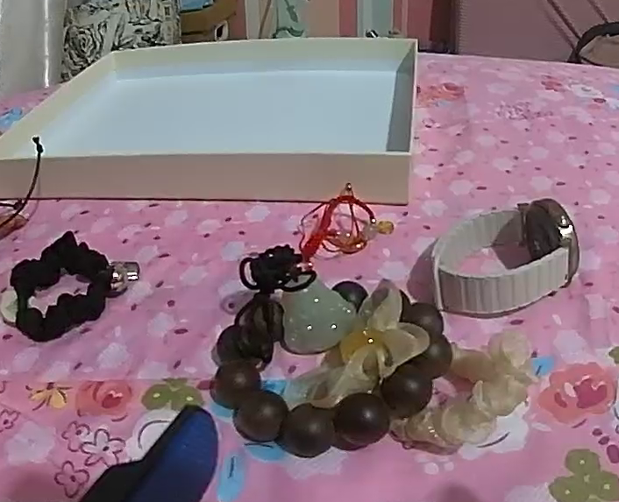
Query: Give the 3D distance separating point <256, 338> and point <110, 372>.
Result: about 73mm
Query: camera to point <546, 496> distance pls
Result: about 160mm
Query: In this picture, how far from the camera is point <110, 372>?
Result: about 231mm
Query: Tell me the distance from the camera to point <316, 52>.
Result: about 505mm
Query: Camera-to-point <316, 74> range?
Result: about 509mm
Query: Estimate the depth separation of point <256, 338> relative to point <377, 394>.
Result: about 34mm
